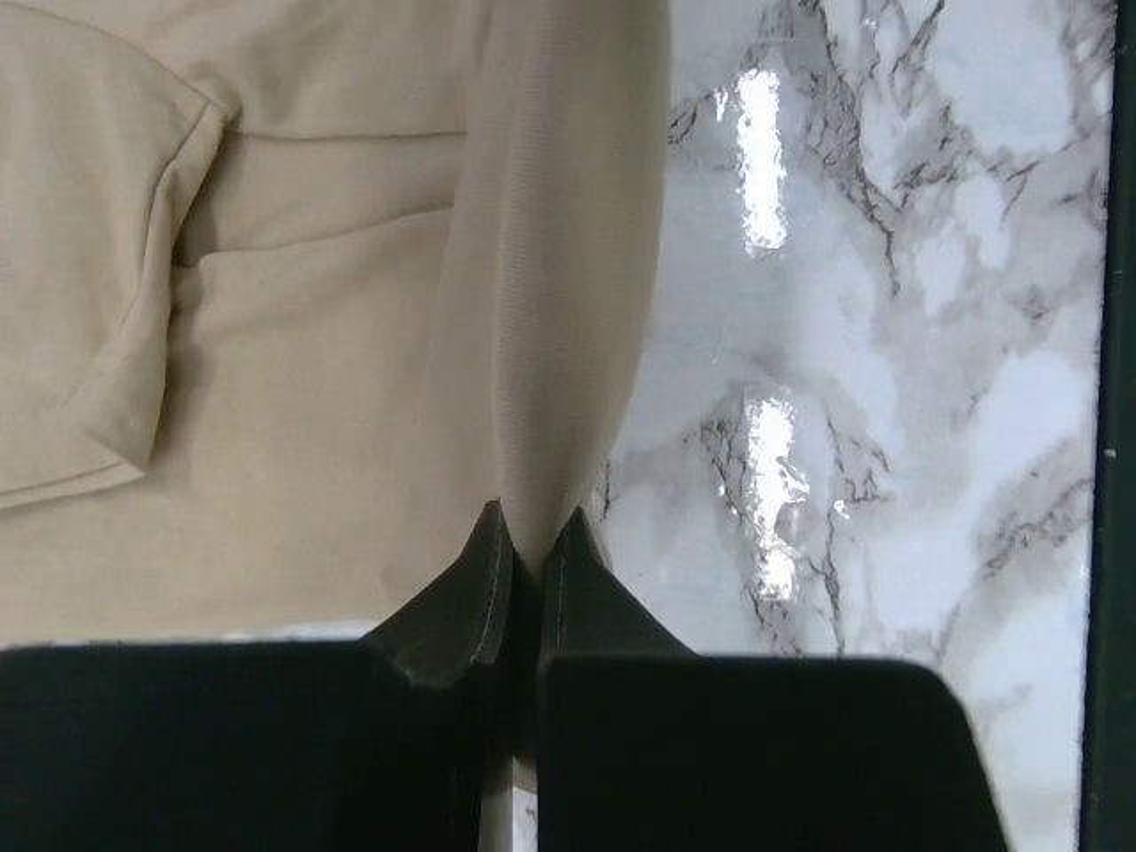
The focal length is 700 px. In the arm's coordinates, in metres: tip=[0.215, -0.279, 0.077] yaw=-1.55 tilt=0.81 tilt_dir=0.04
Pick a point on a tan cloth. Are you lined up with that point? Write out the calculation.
Tan cloth: pixel (329, 247)
Spot straight below the gripper: (556, 484)
Error right in the image ≈ -0.064 m
Error up in the image ≈ 0.068 m
Image right, in the arm's axes = (cos(yaw), sin(yaw)) = (cos(-1.55), sin(-1.55)) = (0.021, -1.000)
Image up, in the arm's axes = (-sin(yaw), cos(yaw)) = (1.000, 0.021)
Move = error right × image right + error up × image up = -0.064 × (0.021, -1.000) + 0.068 × (1.000, 0.021) = (0.067, 0.065) m
Goal = tip + move = (0.215, -0.279) + (0.067, 0.065) = (0.282, -0.214) m
Distance to move = √(0.067² + 0.065²) = 0.093 m
Lined up (within 0.02 m)? 0.093 ≥ 0.02, so no
